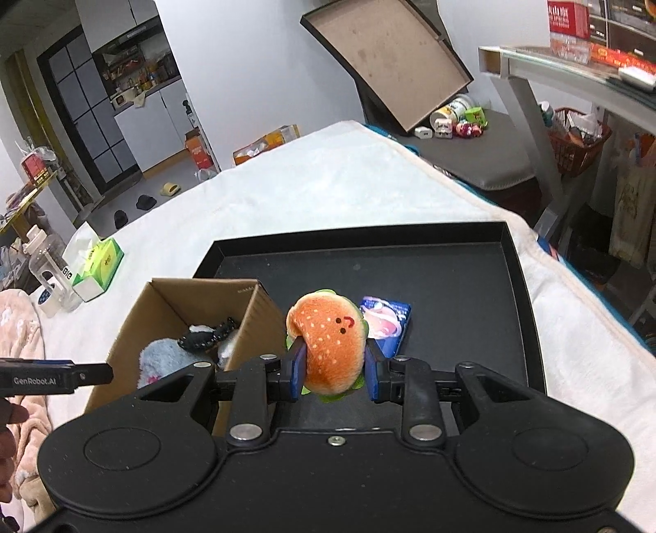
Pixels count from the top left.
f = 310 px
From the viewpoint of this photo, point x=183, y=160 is 234.1 cm away.
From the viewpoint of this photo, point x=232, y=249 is 44.2 cm away.
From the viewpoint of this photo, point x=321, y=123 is 161.2 cm away.
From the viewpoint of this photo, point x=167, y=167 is 235.8 cm away.
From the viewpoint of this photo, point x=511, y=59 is 26.0 cm away.
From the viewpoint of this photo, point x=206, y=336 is 27.8 cm away.
